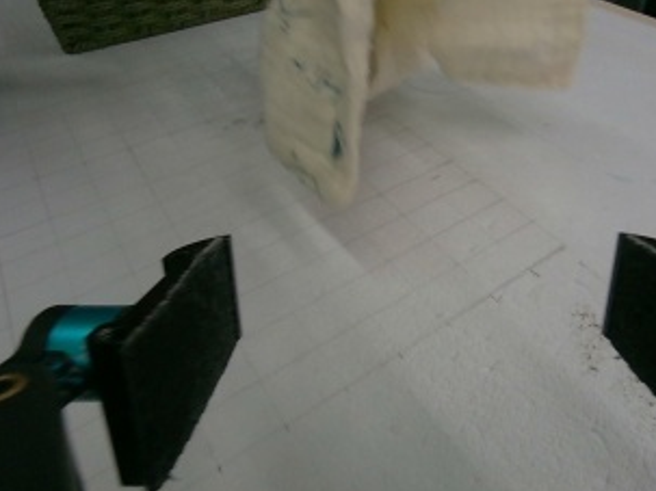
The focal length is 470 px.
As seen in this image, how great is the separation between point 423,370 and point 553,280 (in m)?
0.072

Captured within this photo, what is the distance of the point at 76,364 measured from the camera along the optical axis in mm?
70

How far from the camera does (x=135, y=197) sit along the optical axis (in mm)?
252

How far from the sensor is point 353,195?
240mm

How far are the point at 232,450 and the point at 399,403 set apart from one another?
0.187 feet

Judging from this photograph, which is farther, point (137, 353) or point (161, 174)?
point (161, 174)

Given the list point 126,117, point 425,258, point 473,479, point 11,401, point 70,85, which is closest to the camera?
point 11,401

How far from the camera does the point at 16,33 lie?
417 mm

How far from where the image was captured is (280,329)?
0.187 meters

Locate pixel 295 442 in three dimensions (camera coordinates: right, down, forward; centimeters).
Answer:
(-1.0, 6.4, 15.6)

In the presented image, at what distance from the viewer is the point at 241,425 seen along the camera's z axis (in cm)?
16.2

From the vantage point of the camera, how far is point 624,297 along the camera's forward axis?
92mm

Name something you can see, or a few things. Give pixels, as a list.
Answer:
- cloth (315, 102)

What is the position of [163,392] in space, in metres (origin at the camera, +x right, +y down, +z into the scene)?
(-0.023, 0.021, 0.069)

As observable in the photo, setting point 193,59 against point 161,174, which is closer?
point 161,174

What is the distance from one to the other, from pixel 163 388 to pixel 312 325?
12.0 centimetres

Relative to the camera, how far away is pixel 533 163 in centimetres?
24.8

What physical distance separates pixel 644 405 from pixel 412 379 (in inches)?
3.15
